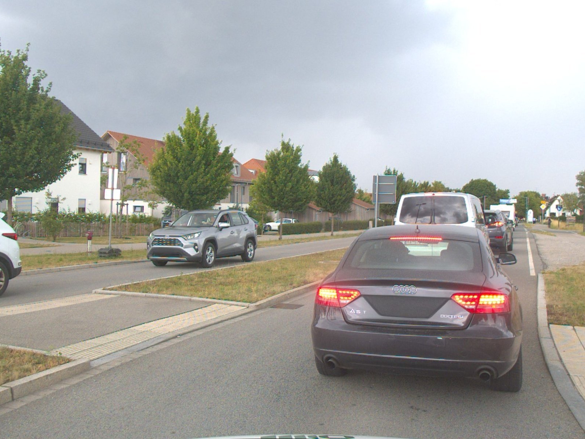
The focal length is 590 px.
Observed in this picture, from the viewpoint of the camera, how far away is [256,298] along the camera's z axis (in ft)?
34.0

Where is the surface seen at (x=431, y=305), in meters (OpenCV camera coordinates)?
(1.07, 0.63, 4.57)

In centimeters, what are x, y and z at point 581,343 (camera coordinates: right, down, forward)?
(335, 137, 695)

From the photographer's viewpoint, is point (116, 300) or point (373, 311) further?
point (116, 300)

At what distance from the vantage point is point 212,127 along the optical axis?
31.4 metres

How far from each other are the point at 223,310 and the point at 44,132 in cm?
1297

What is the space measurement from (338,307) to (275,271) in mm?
10117

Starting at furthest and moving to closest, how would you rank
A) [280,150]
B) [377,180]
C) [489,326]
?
[377,180], [280,150], [489,326]

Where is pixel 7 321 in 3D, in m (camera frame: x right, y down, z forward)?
(-3.99, 1.35, 8.16)

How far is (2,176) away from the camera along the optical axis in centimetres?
1938

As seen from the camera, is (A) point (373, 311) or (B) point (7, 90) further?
(B) point (7, 90)

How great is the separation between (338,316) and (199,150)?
2562 cm

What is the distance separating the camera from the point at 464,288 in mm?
4569

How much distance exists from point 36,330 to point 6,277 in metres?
3.69

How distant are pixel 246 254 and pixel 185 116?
13.7 metres

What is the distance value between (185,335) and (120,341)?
90 centimetres

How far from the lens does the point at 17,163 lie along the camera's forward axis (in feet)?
62.4

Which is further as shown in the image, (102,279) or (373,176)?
(373,176)

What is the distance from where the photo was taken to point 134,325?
26.1 feet

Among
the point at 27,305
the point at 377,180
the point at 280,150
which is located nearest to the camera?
the point at 27,305

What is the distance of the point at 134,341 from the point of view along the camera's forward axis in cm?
708

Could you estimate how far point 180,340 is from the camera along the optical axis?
7.36 meters

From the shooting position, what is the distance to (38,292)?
454 inches
